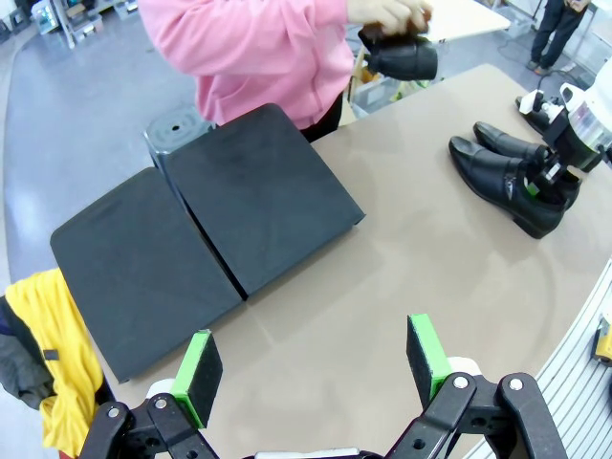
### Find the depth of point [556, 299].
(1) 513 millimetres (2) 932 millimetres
(1)

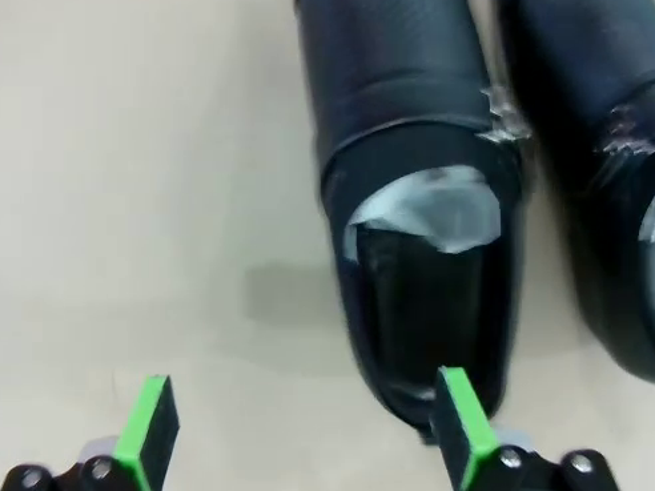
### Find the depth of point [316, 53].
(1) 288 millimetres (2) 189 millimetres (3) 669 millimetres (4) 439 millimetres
(2)

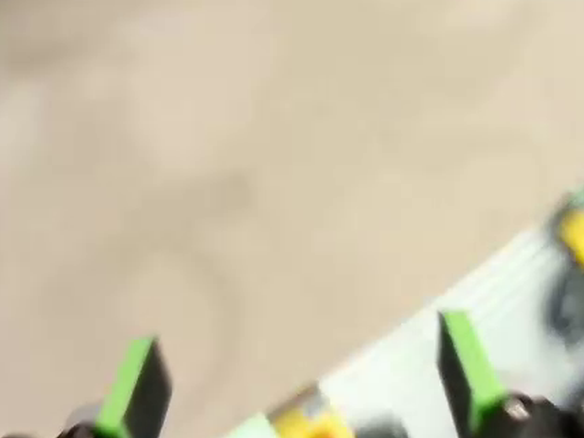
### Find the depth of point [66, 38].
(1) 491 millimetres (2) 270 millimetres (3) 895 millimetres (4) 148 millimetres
(2)

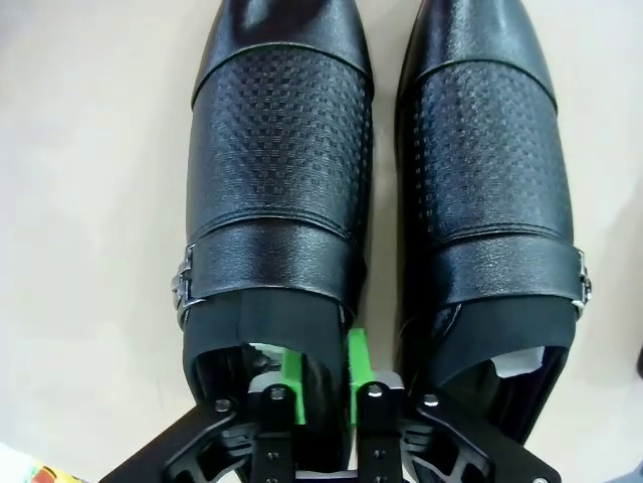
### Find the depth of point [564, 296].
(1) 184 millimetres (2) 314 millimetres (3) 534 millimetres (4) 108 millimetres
(4)

